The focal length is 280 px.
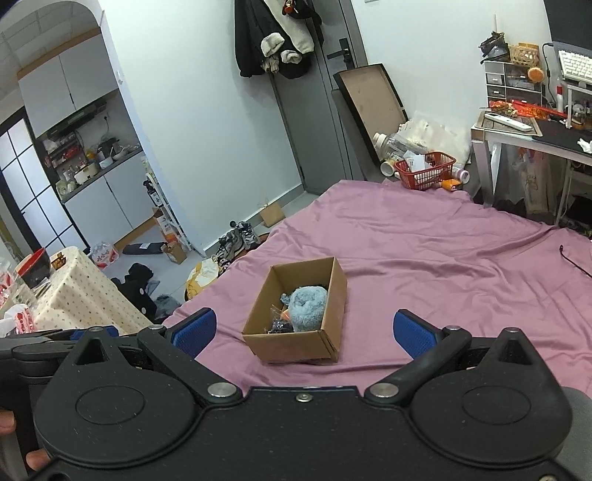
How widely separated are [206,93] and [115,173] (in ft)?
4.430

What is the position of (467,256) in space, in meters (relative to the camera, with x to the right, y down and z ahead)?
(0.352, 0.027, 0.519)

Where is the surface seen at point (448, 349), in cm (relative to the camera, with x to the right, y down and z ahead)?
(4.5, 3.2, 7.2)

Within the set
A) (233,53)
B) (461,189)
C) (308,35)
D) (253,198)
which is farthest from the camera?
(253,198)

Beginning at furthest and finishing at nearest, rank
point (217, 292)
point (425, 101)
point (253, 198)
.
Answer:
point (253, 198) → point (425, 101) → point (217, 292)

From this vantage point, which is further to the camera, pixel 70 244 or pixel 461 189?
pixel 70 244

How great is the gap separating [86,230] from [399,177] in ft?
8.472

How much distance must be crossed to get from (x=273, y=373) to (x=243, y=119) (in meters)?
1.549

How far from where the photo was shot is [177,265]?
1.733 m

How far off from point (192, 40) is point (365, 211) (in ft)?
4.571

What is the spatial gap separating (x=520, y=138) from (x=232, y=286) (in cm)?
86.2

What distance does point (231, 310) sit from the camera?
2.116 ft

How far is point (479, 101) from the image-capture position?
842mm

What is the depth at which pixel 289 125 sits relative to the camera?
179.1 cm

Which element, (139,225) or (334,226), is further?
(139,225)

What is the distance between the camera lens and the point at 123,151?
6.829 ft

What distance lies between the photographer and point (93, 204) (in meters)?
1.964

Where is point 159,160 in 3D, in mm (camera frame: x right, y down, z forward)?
(-799, -465, 1325)

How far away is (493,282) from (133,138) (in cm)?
304.1

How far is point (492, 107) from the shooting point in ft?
2.188

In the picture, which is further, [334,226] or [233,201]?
[233,201]

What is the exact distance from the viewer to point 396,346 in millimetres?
438

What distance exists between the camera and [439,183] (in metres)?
0.827
